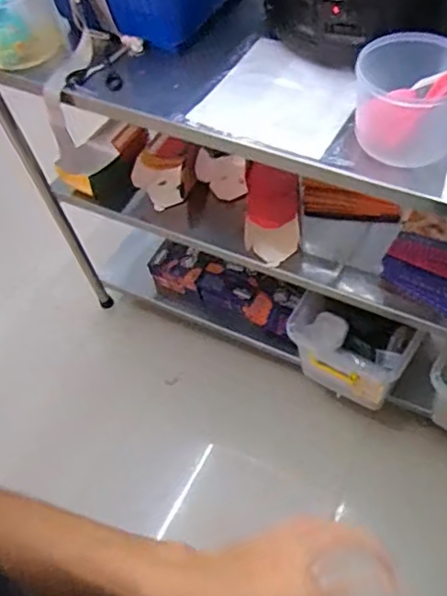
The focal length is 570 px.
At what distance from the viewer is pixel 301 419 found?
156.8cm

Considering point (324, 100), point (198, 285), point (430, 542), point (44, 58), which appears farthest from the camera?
point (198, 285)

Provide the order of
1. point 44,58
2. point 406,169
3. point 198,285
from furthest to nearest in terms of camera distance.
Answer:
point 198,285 > point 44,58 > point 406,169

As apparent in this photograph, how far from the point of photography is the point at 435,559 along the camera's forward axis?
3.997ft

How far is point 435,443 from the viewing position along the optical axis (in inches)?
54.87

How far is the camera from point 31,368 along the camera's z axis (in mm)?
1952

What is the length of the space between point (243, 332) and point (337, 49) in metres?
0.798

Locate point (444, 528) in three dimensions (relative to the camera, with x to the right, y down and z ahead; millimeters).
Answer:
(514, 532, 1261)

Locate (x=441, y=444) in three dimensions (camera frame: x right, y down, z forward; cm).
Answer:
(55.9, 37.4, 138.9)

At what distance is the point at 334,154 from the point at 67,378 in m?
1.297

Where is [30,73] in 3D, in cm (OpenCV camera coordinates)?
(-34.1, -40.6, 109.1)

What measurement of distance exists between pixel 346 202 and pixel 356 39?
38.2 centimetres

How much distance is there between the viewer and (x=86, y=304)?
184.4 centimetres

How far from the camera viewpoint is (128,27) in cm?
114.4

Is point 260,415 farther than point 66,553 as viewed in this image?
Yes

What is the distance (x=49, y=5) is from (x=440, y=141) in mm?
698

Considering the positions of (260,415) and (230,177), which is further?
(260,415)

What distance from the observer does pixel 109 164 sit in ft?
4.471

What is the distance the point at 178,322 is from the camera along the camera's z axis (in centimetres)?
170.4

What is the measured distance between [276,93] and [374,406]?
2.402ft

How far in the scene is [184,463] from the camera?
65.87 inches

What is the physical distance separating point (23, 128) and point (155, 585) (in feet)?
3.675

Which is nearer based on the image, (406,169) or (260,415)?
(406,169)
